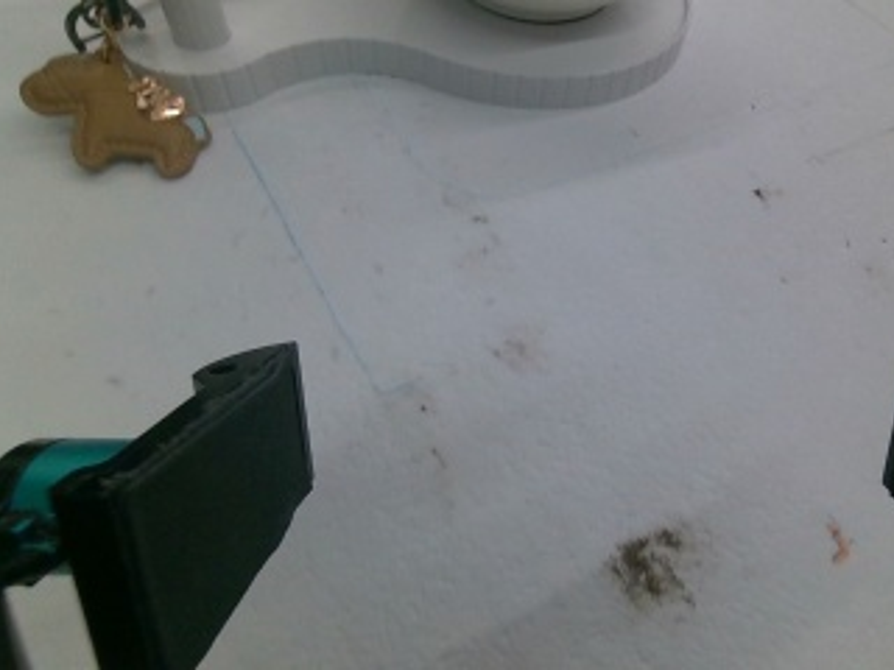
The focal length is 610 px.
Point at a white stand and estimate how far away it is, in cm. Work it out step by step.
Position in the image: (504, 65)
Endpoints: (129, 57), (677, 57)
Apparent size = 677 − 129 = 548 px
Physical size ≈ 22.5 cm
Distance = focal length × physical size / apparent size = 610 × 22.5 / 548 = 25.0 cm
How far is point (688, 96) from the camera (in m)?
0.277
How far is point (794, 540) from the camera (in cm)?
17.0
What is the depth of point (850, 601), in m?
0.163
